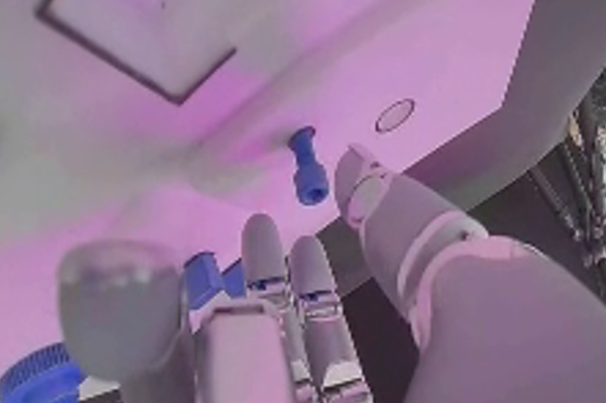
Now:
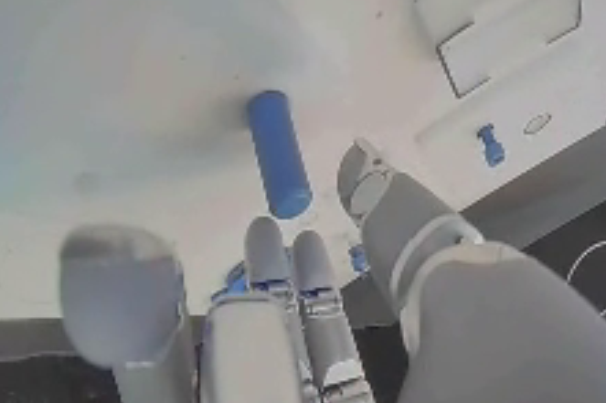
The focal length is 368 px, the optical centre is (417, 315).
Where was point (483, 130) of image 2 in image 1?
[296, 136]
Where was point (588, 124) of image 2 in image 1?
[479, 109]
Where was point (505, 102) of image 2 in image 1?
[337, 98]
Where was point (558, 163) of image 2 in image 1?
[440, 159]
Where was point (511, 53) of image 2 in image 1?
out of view
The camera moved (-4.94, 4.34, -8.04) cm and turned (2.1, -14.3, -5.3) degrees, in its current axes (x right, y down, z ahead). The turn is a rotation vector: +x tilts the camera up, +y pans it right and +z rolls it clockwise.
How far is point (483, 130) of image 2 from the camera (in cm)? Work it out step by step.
Match in image 1: (296, 136)
Lens distortion: too large to triangulate
Depth ~ 22.2 cm
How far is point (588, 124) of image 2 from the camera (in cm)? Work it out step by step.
Match in image 1: (479, 109)
Lens distortion: too large to triangulate
Depth ~ 30.1 cm
